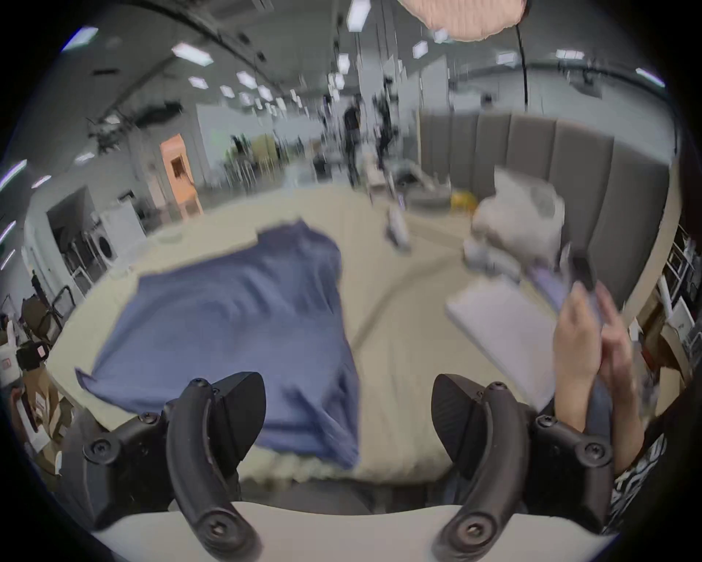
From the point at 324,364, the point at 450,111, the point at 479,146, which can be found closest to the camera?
the point at 324,364

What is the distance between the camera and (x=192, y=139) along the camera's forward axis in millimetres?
4473

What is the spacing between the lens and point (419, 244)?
0.488m

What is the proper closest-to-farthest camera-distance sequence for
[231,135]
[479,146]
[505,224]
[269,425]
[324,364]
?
[269,425] < [324,364] < [505,224] < [479,146] < [231,135]

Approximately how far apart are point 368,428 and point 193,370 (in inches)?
10.95

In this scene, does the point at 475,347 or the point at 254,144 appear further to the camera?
the point at 254,144

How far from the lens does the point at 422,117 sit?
0.836 m

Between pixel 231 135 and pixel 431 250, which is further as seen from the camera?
pixel 231 135

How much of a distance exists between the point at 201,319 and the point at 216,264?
0.696 ft

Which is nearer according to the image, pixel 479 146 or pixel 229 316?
pixel 229 316

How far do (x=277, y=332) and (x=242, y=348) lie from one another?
6.4 centimetres

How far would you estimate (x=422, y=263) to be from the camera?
428 millimetres

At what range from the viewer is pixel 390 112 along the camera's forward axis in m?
1.928

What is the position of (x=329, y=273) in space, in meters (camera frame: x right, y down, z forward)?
(-0.040, -0.014, 0.391)

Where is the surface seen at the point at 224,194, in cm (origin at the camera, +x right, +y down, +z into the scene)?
(-324.2, -223.9, 439.0)

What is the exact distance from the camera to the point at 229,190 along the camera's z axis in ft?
15.165

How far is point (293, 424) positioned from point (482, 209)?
0.644 meters

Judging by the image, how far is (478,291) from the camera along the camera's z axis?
346 mm

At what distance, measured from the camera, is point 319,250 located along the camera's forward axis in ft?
1.537

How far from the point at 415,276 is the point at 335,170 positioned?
351.7 cm

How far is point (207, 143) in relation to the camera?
4.907m

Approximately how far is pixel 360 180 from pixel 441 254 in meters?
0.627

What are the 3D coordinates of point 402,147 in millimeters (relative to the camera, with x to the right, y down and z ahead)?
(1100, -2851, 3754)
